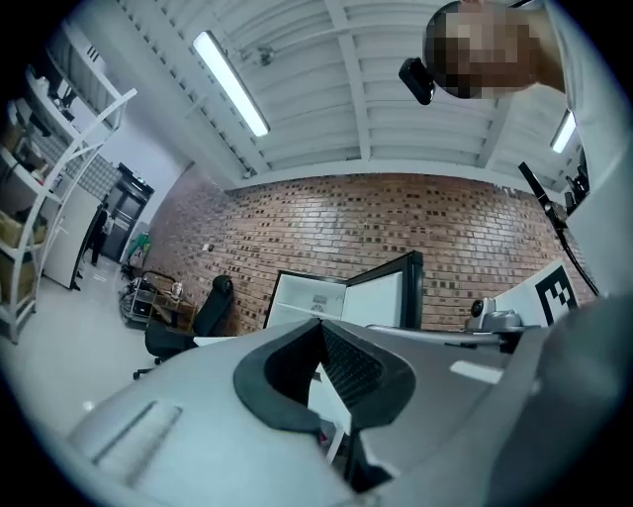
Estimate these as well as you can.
Operator: How far back from the lens is pixel x=287, y=297, in feet?
Robot: 2.7 ft
Operator: Estimate the camera's range to pixel x=319, y=146. Give it in feet.
Robot: 5.4 ft
Operator: Which is further off, pixel x=297, y=203 or pixel x=358, y=252?
Robot: Pixel x=297, y=203
